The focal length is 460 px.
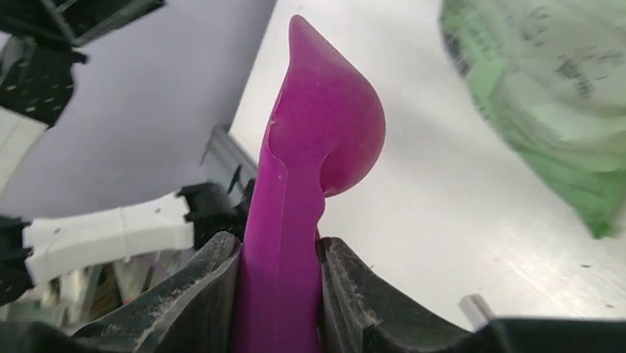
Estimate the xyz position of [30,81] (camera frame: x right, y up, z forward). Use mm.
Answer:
(-243, 82, 382)

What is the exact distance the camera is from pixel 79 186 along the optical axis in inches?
32.18

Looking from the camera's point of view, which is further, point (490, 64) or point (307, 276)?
point (490, 64)

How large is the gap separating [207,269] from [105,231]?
1.641 feet

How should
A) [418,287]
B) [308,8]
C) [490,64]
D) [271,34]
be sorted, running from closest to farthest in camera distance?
[490,64], [418,287], [308,8], [271,34]

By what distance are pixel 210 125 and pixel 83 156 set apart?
0.239 meters

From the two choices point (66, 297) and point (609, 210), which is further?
point (66, 297)

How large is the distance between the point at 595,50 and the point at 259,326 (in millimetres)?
263

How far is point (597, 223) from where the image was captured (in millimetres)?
350

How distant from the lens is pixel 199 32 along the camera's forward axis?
2.602 feet

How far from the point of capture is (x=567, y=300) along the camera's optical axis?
14.89 inches

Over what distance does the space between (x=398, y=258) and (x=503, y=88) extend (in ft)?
0.776

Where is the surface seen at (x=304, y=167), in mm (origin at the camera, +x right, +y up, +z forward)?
(-3, 3, 148)

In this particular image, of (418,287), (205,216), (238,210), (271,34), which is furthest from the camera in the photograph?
(271,34)

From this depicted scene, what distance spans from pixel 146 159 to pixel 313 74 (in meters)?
0.754

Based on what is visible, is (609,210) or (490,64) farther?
(490,64)

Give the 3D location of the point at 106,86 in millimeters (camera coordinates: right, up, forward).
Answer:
(-346, 152, 755)

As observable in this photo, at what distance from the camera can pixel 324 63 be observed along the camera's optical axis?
185mm

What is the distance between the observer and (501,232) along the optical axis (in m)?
0.428

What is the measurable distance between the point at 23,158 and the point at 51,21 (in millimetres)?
145

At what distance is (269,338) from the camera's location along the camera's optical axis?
0.343 feet

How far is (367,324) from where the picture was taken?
0.075 m

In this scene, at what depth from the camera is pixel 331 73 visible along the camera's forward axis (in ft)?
0.596
